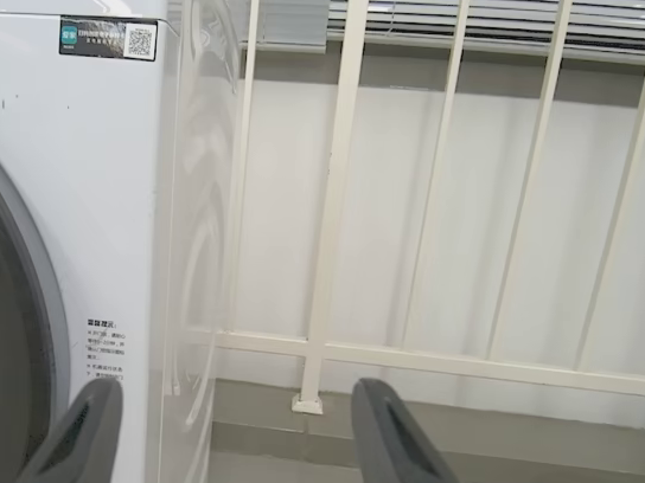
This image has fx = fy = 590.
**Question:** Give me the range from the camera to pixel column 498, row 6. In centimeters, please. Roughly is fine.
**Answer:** It's about 137 cm away.

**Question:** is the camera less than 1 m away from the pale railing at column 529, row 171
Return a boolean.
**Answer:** false

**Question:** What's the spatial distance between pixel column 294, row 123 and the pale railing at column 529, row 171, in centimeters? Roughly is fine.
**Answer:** Close to 51 cm.

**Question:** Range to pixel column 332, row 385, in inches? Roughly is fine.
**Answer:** Maybe 58 in.

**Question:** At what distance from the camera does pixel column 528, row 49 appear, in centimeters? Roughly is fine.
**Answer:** Around 136 cm.

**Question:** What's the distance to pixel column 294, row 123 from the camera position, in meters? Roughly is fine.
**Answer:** That's 1.42 m.

